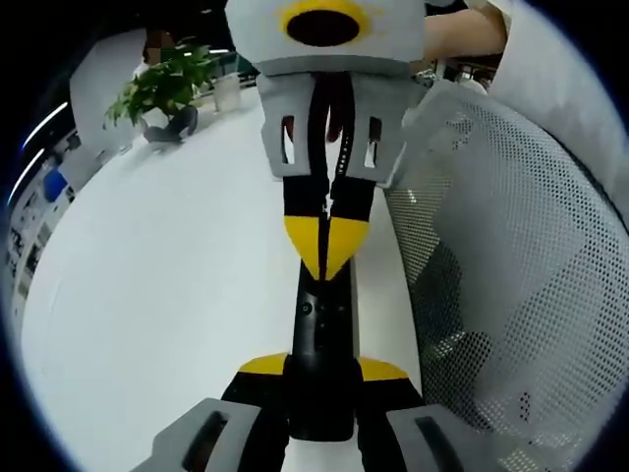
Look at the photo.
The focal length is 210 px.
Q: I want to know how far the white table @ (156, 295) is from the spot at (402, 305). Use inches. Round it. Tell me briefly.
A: Going straight from the white table @ (156, 295) to the spot at (402, 305) covers 10 inches.
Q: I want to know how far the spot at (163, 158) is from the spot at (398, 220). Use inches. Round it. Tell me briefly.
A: Going straight from the spot at (163, 158) to the spot at (398, 220) covers 20 inches.
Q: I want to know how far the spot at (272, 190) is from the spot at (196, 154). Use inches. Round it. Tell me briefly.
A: Going straight from the spot at (272, 190) to the spot at (196, 154) covers 10 inches.
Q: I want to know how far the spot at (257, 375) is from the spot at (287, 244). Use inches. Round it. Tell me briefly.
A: Going straight from the spot at (257, 375) to the spot at (287, 244) covers 5 inches.
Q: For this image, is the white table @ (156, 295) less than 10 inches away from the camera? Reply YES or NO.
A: YES
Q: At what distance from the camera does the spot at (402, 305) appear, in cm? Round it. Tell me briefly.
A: The spot at (402, 305) lies at roughly 17 centimetres from the camera.
